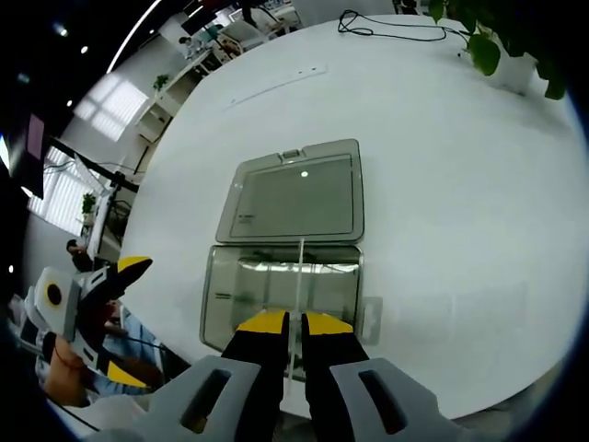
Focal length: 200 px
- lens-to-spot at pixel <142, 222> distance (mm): 450
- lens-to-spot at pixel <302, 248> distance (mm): 166
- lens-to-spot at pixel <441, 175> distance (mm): 163
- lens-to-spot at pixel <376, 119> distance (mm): 221
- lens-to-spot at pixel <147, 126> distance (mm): 2979
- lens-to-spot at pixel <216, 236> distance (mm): 214
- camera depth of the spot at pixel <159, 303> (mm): 296
